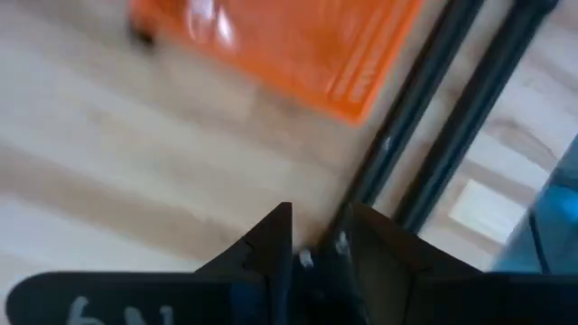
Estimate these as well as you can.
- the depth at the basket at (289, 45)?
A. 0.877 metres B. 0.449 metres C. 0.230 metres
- C.
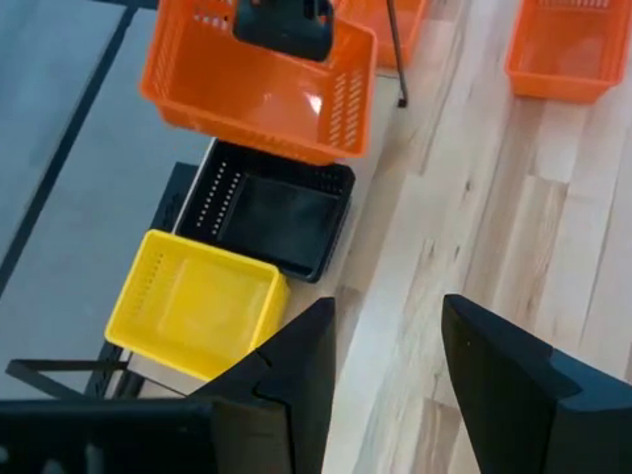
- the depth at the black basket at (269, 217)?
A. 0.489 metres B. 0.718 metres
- A.
